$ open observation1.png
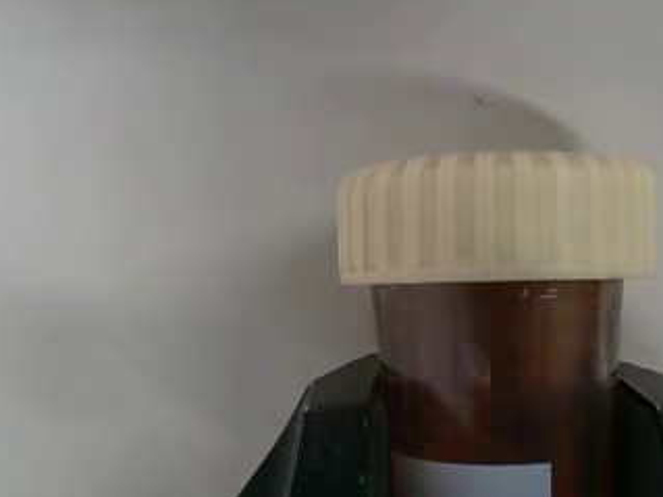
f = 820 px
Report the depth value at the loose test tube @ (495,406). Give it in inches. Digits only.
2.9
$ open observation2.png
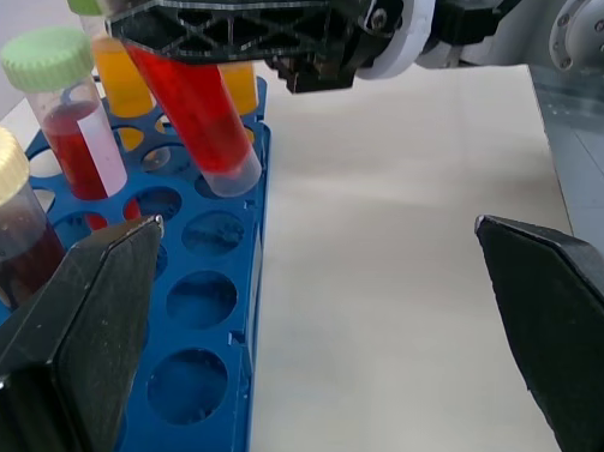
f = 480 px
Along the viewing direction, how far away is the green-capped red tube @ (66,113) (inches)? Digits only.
7.2
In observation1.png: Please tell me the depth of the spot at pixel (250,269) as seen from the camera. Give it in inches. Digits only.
4.2
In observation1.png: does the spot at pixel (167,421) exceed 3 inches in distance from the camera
Yes.
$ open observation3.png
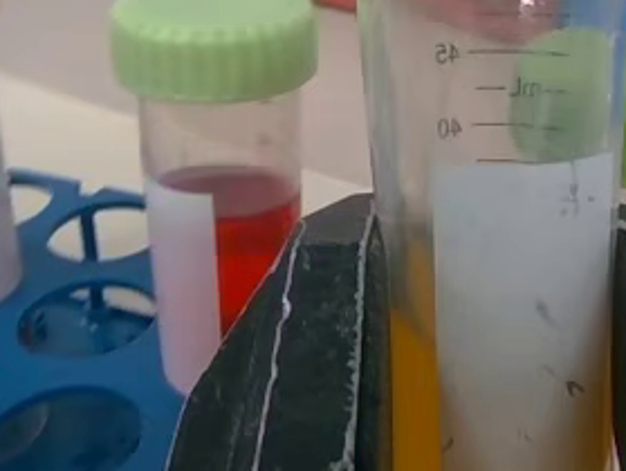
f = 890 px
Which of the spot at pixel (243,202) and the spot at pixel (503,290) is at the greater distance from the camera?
spot at pixel (243,202)
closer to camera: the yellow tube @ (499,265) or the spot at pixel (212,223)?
yellow tube @ (499,265)
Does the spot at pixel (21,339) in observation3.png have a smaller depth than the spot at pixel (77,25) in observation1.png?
No.
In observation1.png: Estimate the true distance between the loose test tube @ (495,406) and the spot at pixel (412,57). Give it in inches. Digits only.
1.9
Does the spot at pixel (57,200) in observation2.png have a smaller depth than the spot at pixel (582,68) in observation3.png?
No.
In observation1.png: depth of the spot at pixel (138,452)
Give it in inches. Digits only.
4.2
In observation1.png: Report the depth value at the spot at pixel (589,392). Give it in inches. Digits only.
3.0
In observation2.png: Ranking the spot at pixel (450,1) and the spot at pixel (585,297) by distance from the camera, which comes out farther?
spot at pixel (450,1)
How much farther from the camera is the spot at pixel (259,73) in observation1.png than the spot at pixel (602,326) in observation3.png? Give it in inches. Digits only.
0.8
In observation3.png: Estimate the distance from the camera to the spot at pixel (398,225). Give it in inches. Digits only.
3.2
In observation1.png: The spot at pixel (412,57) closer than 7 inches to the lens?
Yes.
